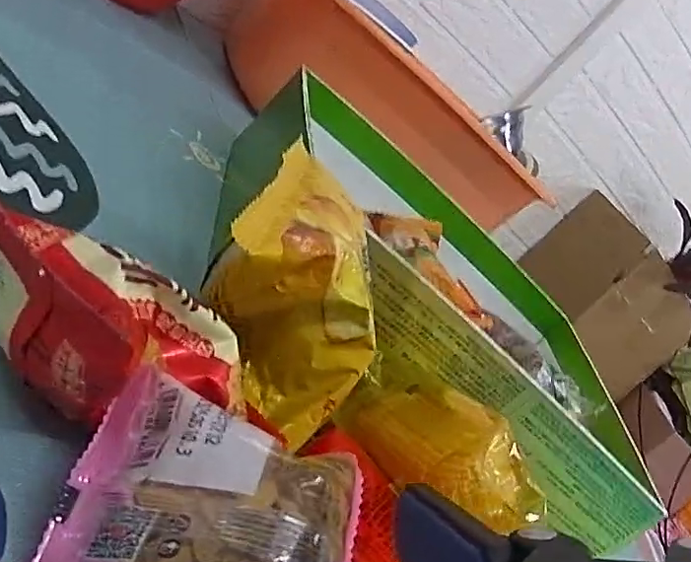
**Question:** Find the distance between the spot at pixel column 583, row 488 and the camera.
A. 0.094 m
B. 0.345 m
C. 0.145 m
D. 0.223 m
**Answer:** B

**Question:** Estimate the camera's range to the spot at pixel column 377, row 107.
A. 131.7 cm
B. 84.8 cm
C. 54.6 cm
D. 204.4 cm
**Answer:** C

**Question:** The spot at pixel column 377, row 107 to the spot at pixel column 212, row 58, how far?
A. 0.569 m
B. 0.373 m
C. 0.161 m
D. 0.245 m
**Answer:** C

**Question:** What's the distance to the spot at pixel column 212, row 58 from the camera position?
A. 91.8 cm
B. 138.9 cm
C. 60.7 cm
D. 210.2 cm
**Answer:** C

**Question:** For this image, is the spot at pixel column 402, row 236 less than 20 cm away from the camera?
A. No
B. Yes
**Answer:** A

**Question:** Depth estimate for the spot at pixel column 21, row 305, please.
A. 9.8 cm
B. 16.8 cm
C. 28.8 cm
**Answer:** B

